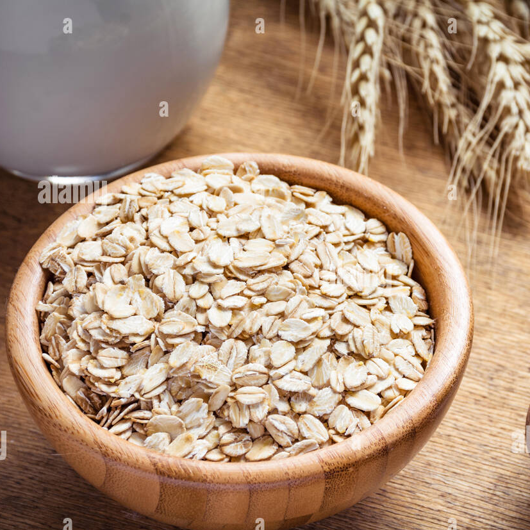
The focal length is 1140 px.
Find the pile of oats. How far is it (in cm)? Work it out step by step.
Position in the image: (234, 316)
Edge pixels: (43, 300), (434, 333)
Size in pixels = sqrt((434 - 43)^2 + (333 - 300)^2) = 392 px
Actual size ≈ 11.3 cm
Distance = focal length * actual size / size in pixels = 1140 * 11.3 / 392 = 32.9 cm
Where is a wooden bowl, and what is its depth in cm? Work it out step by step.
Position in the image: (256, 480)
Edge pixels: (56, 447), (470, 323)
Size in pixels = sqrt((470 - 56)^2 + (447 - 323)^2) = 432 px
Actual size ≈ 11.6 cm
Distance = focal length * actual size / size in pixels = 1140 * 11.6 / 432 = 30.6 cm
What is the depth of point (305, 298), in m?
0.331
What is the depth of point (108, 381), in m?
0.316
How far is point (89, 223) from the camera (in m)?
0.348
